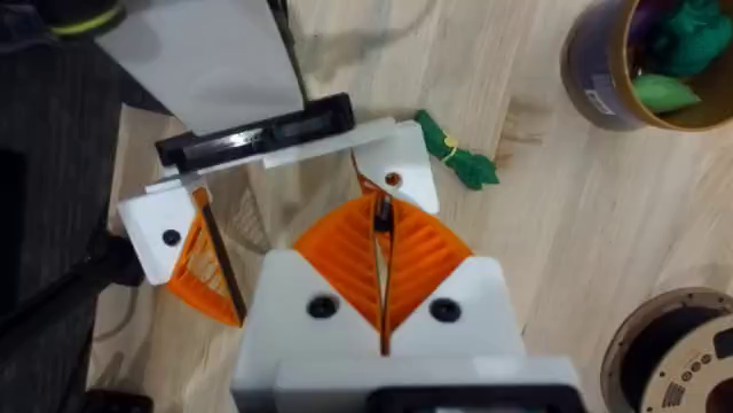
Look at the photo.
Q1. Please tell me the depth of the dark green vegetable located at (458, 161) as seen from the camera.
a: 7.7 cm b: 23.4 cm c: 13.5 cm d: 40.8 cm
A1. d

Q2. When you look at this picture and think about how far things are from the camera, which would you say is nearer, point (124, 211) or point (83, 337)?
a: point (124, 211) b: point (83, 337)
A2. a

Q3. Please tell me the depth of the white holder located at (395, 172) as seen from the camera.
a: 51.9 cm b: 76.9 cm c: 35.1 cm d: 23.7 cm
A3. d

Q4. Estimate the distance from the camera to point (283, 54).
a: 18.2 cm b: 8.8 cm
A4. a

